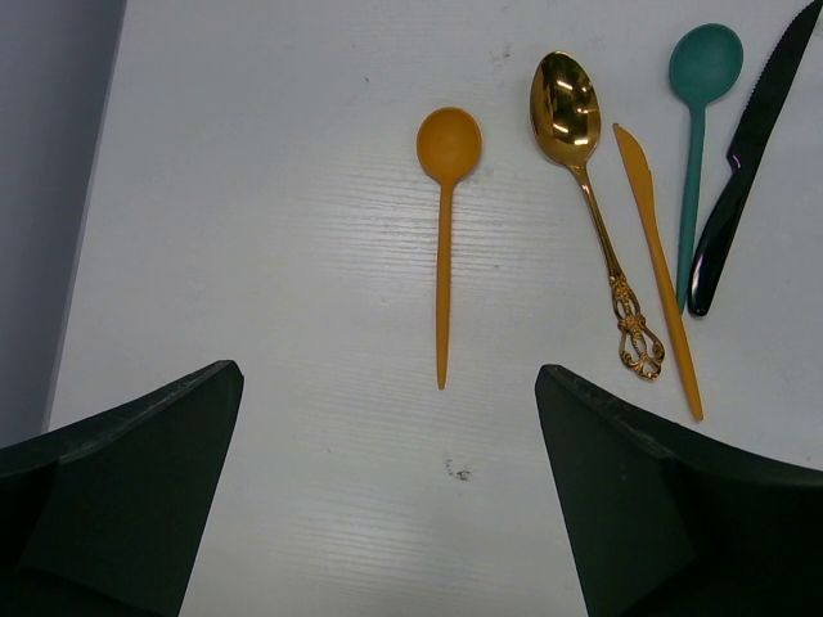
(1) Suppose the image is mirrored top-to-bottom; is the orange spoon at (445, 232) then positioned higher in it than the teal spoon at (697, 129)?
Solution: yes
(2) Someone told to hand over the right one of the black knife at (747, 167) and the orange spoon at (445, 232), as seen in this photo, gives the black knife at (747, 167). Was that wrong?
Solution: no
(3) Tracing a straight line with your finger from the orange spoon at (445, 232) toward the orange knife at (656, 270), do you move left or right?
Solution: right
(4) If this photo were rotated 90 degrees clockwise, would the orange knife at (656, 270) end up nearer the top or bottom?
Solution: bottom
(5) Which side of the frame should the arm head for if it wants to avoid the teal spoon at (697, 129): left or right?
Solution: left
